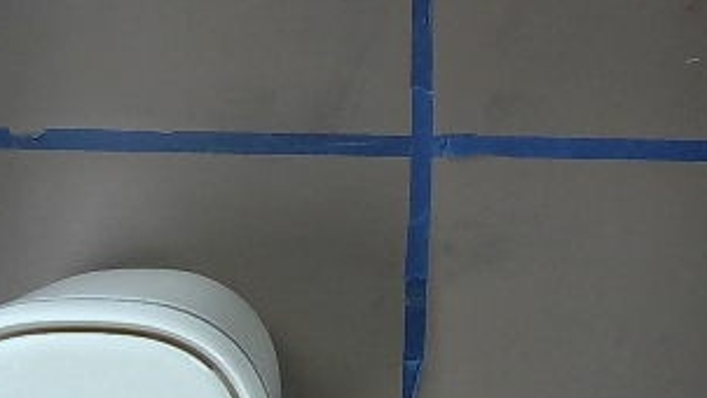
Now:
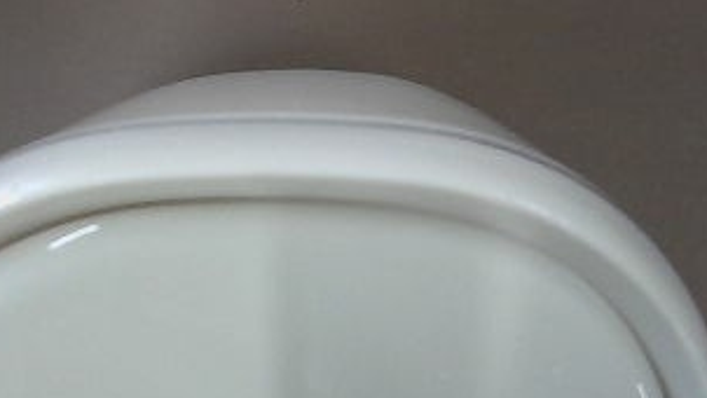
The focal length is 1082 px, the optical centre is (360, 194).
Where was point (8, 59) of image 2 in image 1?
out of view
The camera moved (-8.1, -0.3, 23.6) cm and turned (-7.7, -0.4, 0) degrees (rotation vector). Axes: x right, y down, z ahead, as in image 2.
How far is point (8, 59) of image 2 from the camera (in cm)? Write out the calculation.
In image 1: out of view, so can't triangulate
Estimated depth ~ 26.8 cm
